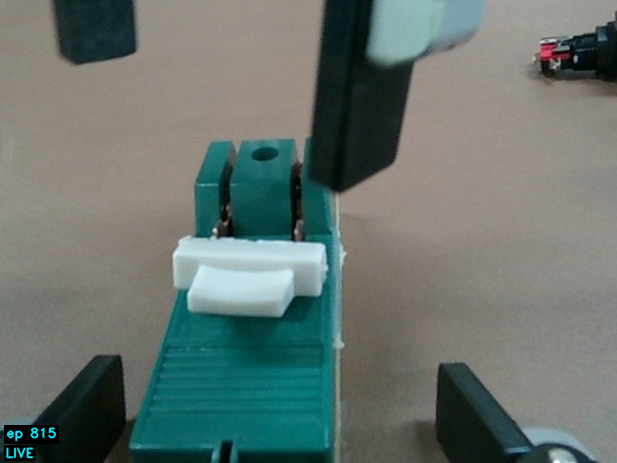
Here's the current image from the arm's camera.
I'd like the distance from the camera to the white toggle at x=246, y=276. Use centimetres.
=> roughly 13.0 cm
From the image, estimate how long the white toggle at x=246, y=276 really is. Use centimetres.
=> roughly 3.8 cm
